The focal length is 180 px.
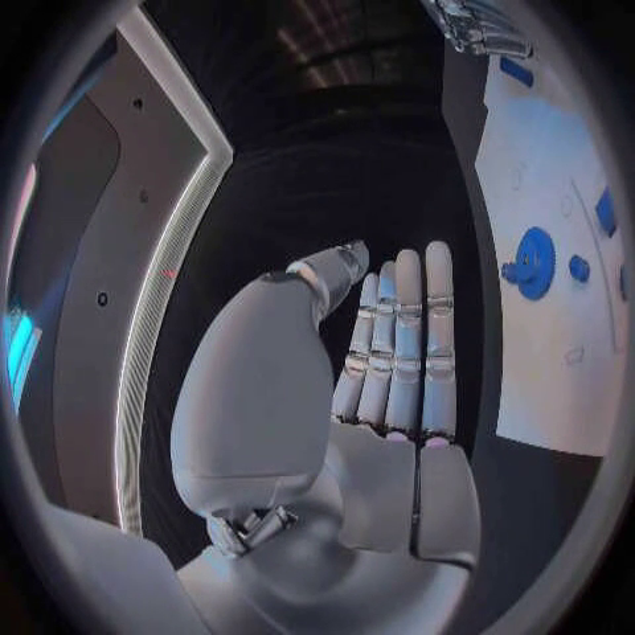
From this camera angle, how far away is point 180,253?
0.942 meters

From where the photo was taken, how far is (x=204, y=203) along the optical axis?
956 millimetres

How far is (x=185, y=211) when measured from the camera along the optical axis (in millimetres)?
908
